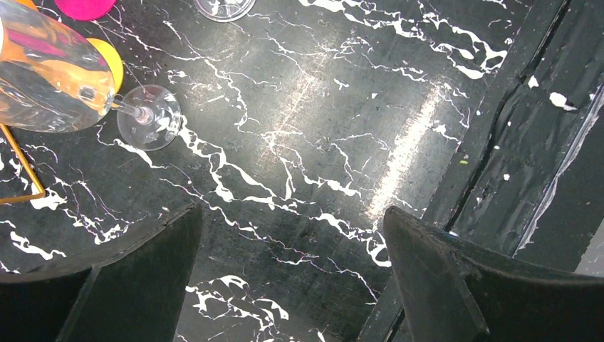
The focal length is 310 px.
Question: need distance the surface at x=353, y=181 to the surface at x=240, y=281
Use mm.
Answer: Around 152 mm

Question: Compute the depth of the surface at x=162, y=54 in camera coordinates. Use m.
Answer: Around 0.319 m

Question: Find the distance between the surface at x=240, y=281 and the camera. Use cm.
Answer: Around 31.0 cm

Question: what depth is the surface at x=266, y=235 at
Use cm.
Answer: Around 31.0 cm

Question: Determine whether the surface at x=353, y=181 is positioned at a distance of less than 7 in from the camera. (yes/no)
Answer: No

